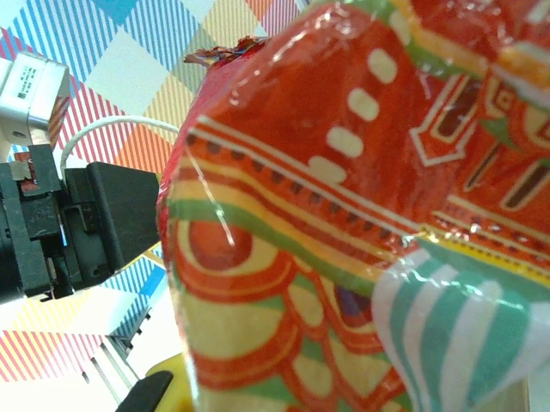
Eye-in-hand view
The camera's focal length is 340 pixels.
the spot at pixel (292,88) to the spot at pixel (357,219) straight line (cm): 3.0
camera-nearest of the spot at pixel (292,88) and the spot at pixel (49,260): spot at pixel (292,88)
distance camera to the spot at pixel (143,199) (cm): 18.9
